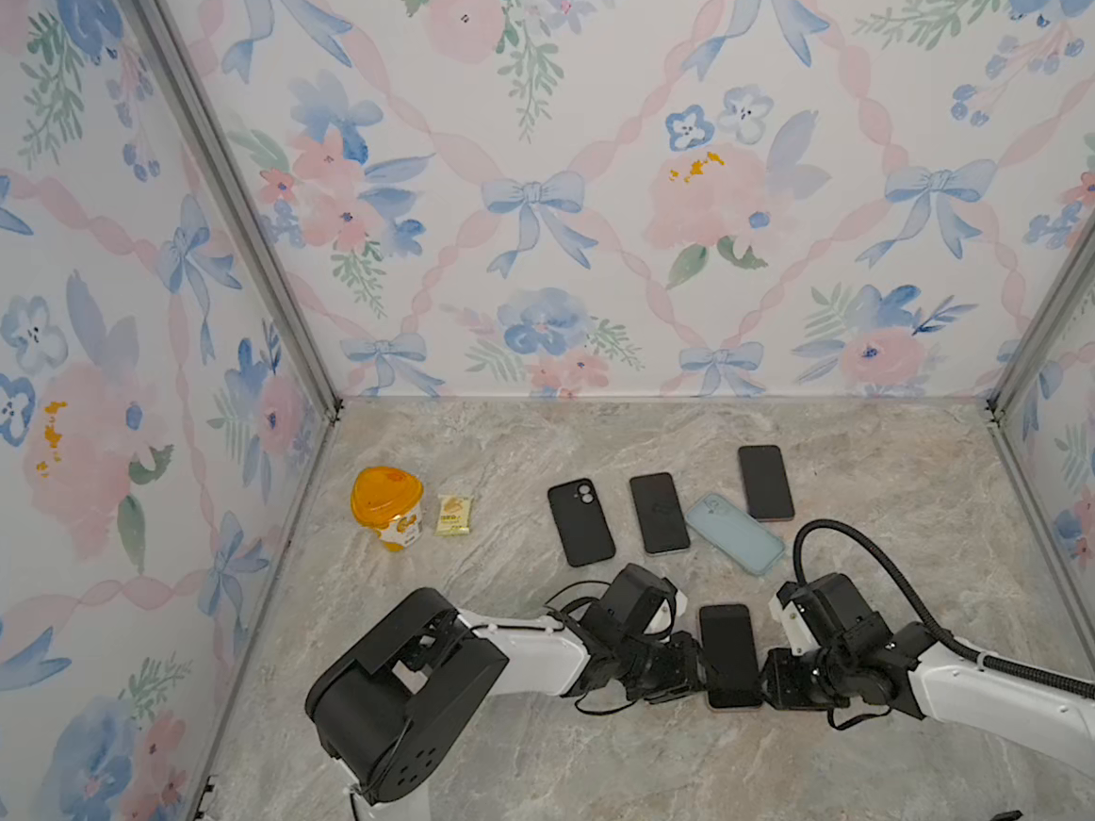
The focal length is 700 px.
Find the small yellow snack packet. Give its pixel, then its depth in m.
(454, 511), 1.069 m
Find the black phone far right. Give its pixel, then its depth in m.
(768, 497), 1.097 m
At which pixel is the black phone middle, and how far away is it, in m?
(661, 520), 1.070 m
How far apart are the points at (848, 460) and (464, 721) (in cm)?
85.1
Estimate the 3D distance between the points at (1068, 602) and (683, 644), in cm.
59.7
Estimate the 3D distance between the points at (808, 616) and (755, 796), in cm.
25.2
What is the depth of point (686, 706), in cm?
90.0
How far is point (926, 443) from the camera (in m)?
1.183
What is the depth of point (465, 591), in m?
0.997
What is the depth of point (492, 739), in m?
0.871
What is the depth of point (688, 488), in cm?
112.2
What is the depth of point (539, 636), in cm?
64.0
